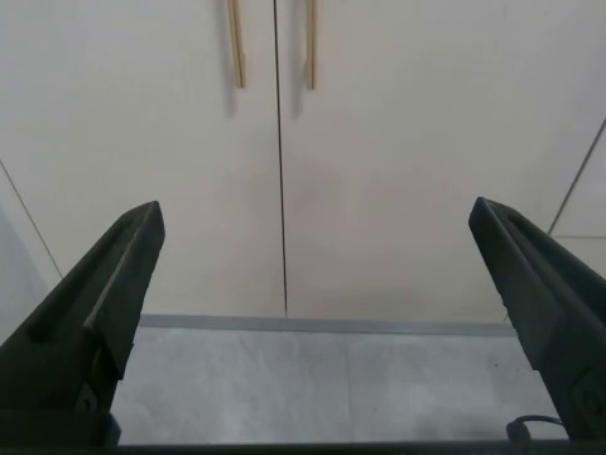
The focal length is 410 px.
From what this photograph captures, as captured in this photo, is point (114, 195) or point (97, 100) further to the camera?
point (114, 195)

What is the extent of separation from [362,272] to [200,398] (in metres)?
0.391

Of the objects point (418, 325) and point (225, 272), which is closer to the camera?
point (225, 272)

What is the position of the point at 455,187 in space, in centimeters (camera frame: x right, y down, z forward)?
(21.9, -5.8, 60.6)

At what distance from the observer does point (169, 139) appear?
0.545 meters

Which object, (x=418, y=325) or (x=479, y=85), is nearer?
(x=479, y=85)

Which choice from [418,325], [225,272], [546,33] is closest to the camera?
[546,33]

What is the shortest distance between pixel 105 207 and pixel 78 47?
0.785ft

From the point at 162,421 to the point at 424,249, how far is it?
56.0 cm

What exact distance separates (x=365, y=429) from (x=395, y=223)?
37.9 cm

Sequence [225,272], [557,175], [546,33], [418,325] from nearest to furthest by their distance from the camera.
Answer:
[546,33], [557,175], [225,272], [418,325]

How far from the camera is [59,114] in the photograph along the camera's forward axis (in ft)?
1.706

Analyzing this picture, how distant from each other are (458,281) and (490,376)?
0.227 metres

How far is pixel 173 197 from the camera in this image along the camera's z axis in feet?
1.995

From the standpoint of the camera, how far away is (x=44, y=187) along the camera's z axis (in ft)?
1.948

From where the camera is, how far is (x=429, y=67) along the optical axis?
1.605 ft

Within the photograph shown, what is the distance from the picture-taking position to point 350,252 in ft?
2.264

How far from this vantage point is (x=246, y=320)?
87.3 cm

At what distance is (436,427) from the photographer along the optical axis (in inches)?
29.18

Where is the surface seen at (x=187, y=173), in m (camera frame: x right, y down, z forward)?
(-0.164, -0.076, 0.582)

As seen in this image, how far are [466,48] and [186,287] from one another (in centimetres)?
56.8

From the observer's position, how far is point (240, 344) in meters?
0.861

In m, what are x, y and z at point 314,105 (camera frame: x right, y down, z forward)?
(0.014, -0.152, 0.518)
